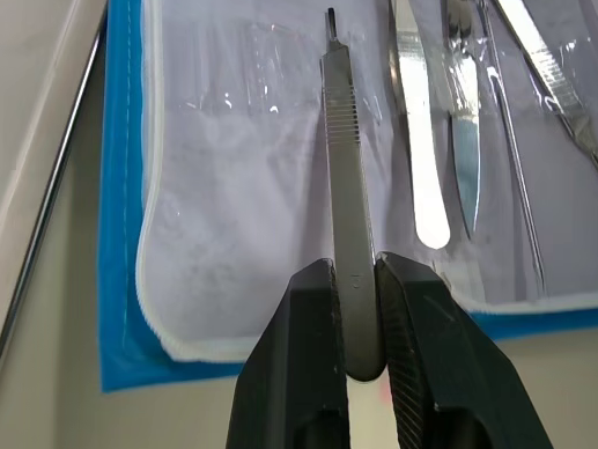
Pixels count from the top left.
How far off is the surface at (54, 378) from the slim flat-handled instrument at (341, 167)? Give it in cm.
10.3
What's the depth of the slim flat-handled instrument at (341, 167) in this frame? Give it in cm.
11.9
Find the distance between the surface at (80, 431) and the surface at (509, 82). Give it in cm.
17.9
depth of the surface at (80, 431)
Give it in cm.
12.9
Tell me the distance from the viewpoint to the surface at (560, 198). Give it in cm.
14.7
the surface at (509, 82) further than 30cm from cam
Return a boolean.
False
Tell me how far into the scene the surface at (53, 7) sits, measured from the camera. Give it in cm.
18.0
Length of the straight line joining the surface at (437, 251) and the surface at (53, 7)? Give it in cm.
17.3
